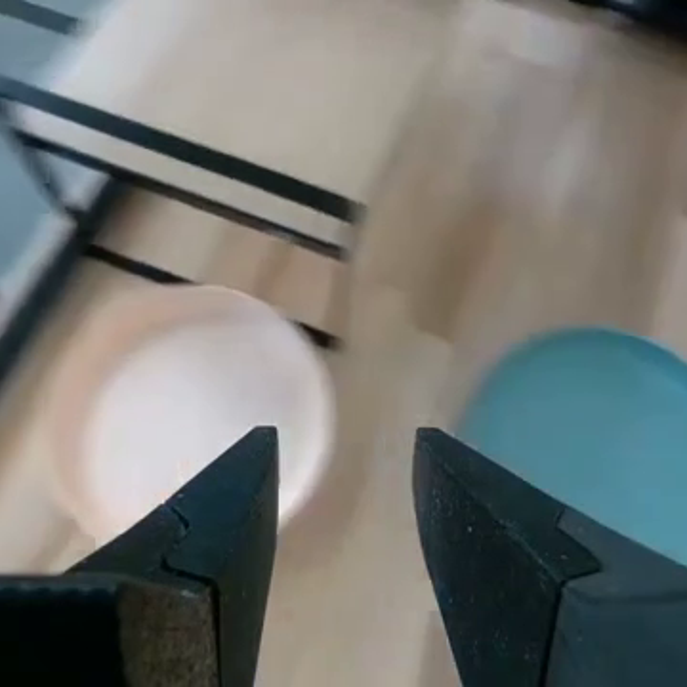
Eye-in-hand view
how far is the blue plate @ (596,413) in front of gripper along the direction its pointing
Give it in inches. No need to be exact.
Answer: 11
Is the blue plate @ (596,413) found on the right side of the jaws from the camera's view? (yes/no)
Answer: yes
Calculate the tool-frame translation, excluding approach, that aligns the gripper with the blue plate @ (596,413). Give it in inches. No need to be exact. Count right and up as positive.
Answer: (8, -5)
